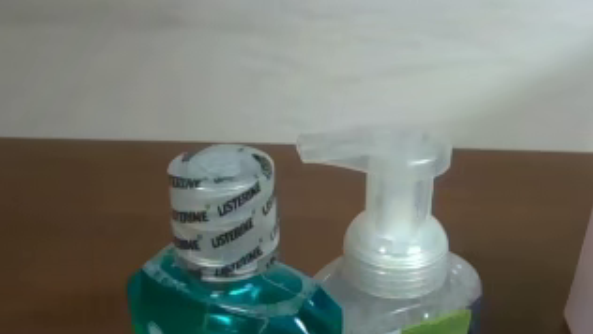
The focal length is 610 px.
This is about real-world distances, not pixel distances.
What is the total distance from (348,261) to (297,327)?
0.188 ft

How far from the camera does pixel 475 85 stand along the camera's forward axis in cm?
59.3

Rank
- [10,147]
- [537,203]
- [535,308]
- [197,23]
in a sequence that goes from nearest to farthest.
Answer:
[535,308] → [537,203] → [197,23] → [10,147]

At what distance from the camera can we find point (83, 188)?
0.55 metres

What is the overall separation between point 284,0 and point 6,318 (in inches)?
13.85

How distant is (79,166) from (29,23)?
14.0 centimetres

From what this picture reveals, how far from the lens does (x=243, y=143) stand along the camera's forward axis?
639 millimetres

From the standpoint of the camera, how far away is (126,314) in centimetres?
39.4

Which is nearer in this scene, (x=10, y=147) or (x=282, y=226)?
(x=282, y=226)

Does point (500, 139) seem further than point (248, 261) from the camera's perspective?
Yes

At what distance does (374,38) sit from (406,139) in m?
0.38

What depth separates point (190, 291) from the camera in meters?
0.19

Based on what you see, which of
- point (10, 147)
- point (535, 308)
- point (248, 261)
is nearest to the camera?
point (248, 261)

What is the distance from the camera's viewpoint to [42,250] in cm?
46.3

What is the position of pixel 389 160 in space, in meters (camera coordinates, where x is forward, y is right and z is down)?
(0.211, 0.033, -0.002)

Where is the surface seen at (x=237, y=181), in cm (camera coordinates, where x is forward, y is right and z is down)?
(17.4, -1.6, 0.4)

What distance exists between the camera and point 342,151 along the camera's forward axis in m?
0.22

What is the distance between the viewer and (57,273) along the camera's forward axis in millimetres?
438

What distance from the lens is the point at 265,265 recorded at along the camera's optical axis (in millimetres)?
192

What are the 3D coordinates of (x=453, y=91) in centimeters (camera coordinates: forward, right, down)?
(59.7, 15.5, -7.4)

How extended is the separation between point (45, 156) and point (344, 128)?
289 millimetres

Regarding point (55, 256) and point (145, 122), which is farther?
point (145, 122)

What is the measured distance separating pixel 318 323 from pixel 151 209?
350 mm
